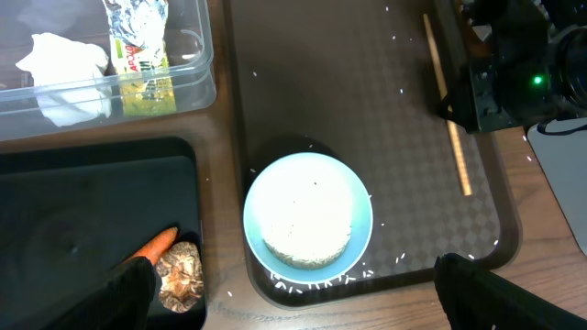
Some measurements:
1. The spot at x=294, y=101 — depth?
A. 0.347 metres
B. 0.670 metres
A
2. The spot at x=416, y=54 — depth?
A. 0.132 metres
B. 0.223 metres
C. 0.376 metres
C
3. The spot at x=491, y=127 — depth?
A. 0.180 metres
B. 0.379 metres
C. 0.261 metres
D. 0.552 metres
C
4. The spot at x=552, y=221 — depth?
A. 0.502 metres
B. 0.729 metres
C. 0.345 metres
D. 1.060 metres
C
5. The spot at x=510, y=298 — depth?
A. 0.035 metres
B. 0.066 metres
B
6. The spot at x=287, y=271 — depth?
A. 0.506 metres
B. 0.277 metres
B
